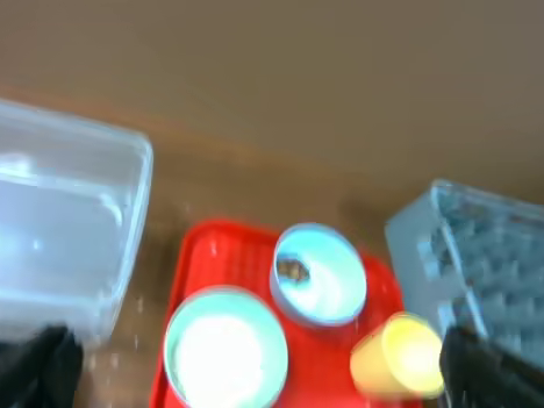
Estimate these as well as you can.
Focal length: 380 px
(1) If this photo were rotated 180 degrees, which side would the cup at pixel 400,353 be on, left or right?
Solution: left
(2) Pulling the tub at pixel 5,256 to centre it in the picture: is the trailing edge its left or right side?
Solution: left
